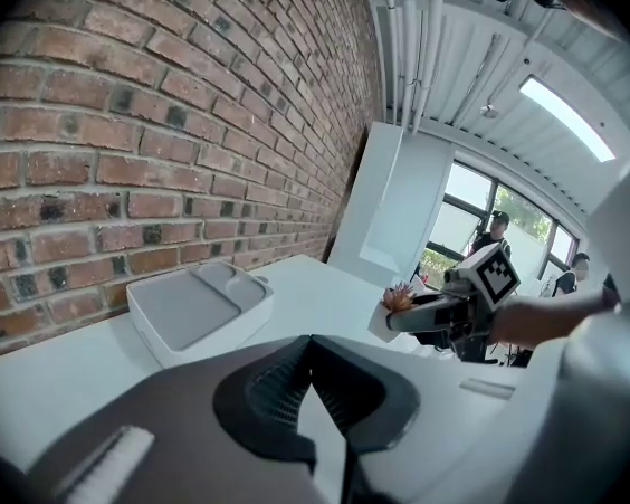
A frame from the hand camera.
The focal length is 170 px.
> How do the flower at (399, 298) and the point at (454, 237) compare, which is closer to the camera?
flower at (399, 298)
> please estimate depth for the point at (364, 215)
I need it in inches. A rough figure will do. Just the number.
54
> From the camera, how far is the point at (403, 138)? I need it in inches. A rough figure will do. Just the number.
86
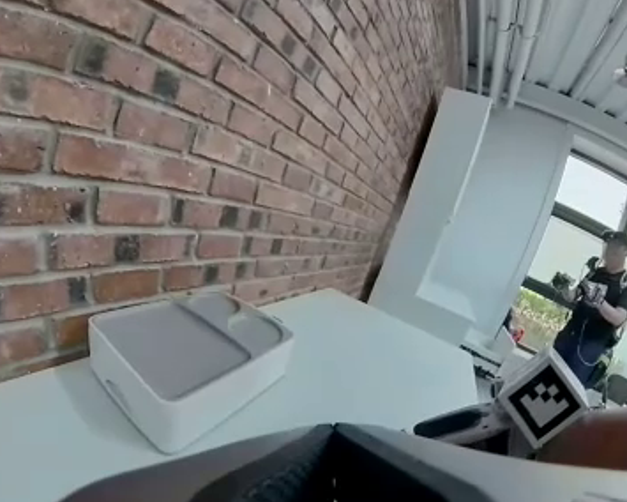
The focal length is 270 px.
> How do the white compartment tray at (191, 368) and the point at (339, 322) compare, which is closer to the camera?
white compartment tray at (191, 368)
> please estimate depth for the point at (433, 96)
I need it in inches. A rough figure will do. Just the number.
55
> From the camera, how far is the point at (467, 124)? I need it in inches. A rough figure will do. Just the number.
50
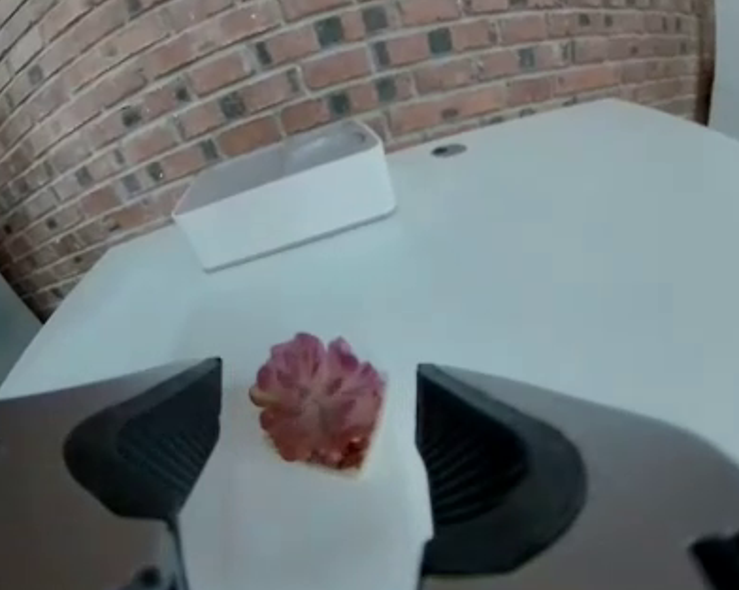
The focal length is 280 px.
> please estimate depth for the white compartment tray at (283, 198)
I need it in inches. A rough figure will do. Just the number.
11
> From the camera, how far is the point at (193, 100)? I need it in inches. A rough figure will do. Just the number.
13
